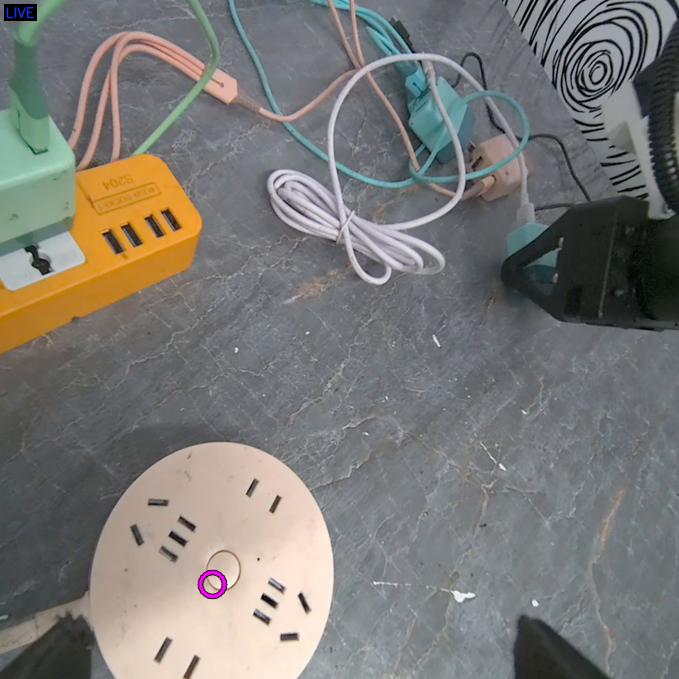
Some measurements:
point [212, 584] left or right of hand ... Left
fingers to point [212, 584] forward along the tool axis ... 6.9 centimeters
